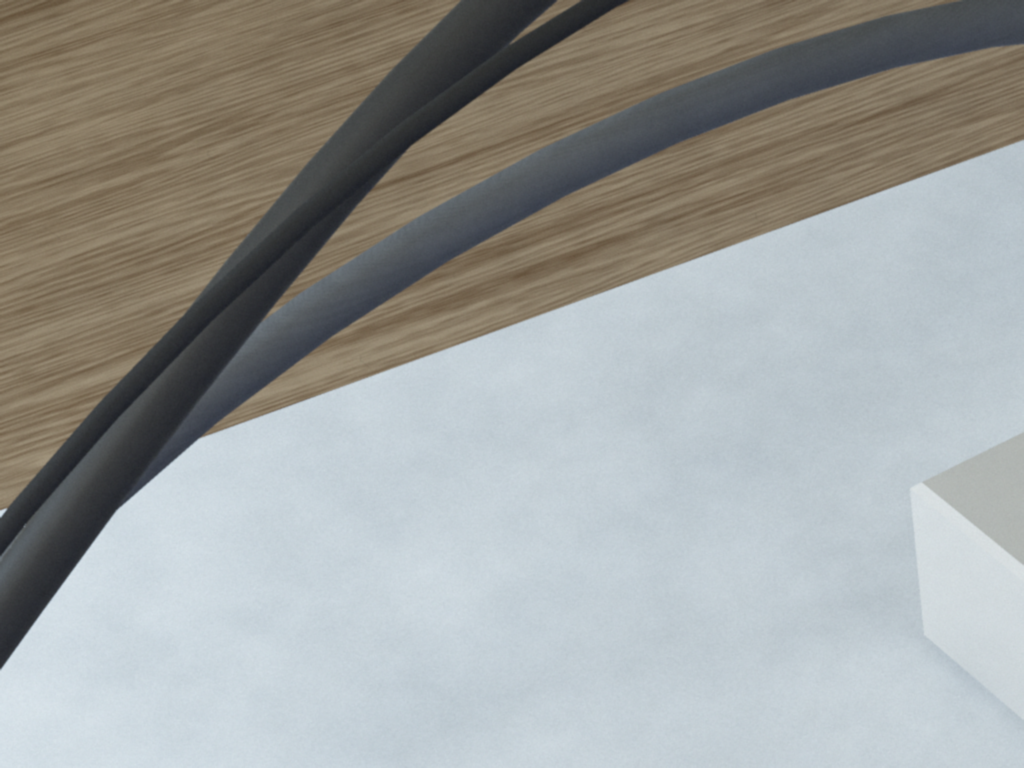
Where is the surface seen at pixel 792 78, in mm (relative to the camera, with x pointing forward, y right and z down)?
(866, 53, -58)

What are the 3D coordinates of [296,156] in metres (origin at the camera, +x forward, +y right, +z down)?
(2.512, -0.119, -0.125)

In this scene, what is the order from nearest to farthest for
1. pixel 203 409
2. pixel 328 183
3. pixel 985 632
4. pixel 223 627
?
pixel 328 183 < pixel 203 409 < pixel 985 632 < pixel 223 627

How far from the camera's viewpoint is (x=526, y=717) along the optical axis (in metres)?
1.07

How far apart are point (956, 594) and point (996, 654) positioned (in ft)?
0.06

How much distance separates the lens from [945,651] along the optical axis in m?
1.06

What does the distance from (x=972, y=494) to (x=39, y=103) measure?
5.282ft

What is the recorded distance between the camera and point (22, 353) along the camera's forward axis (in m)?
2.40

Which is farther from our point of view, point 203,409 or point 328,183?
point 203,409

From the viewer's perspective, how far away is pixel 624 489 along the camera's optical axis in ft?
3.71

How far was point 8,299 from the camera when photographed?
7.994ft

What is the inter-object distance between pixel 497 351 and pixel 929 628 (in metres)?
0.17

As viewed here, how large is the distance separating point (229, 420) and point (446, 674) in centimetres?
124.8

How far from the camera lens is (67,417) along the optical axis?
2.34 m

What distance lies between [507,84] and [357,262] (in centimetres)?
170.2

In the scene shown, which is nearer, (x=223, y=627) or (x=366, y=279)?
(x=366, y=279)

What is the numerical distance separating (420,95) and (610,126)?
0.06 meters

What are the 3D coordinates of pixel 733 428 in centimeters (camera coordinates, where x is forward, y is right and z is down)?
(114.5, 5.6, 1.1)

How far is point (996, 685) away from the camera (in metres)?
1.05

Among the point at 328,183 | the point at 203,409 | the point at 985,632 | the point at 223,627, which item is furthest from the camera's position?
the point at 223,627

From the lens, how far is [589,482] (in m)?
1.14

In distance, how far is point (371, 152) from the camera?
30.22 inches

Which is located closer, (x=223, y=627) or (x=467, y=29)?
(x=467, y=29)
